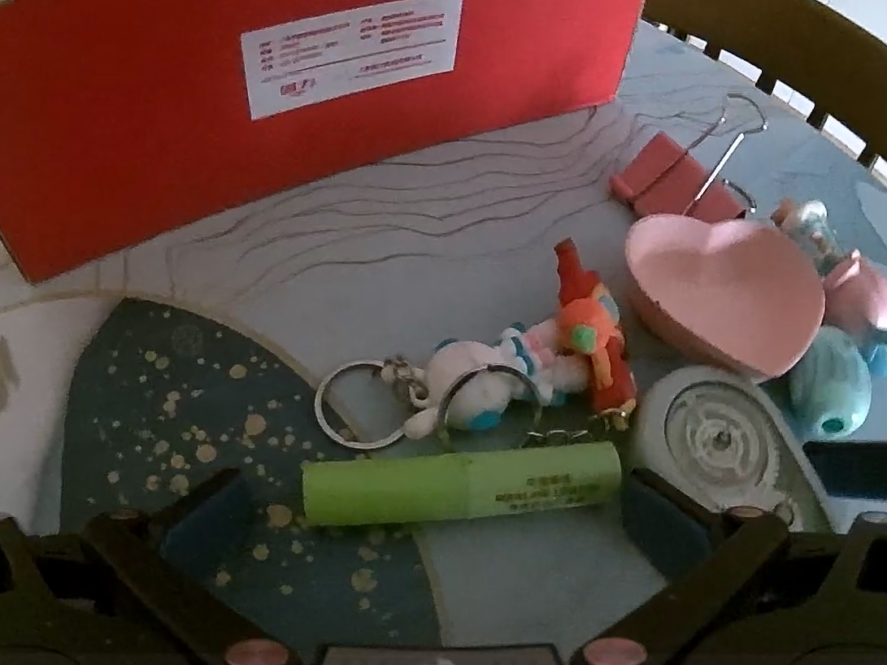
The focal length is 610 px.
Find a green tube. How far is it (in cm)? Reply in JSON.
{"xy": [558, 476], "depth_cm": 13.9}
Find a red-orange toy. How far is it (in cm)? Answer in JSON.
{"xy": [589, 311], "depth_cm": 15.5}
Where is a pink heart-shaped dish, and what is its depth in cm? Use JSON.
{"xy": [729, 293], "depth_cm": 17.8}
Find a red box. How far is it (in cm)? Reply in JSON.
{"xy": [128, 69], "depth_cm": 14.7}
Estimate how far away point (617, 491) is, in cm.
14.2
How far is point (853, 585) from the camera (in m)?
0.062
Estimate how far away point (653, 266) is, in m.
0.180
